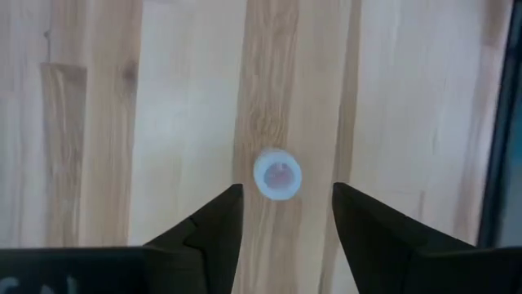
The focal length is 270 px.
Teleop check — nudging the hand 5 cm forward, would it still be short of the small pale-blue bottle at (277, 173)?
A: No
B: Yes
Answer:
B: Yes
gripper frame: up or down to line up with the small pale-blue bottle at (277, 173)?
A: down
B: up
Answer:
A: down
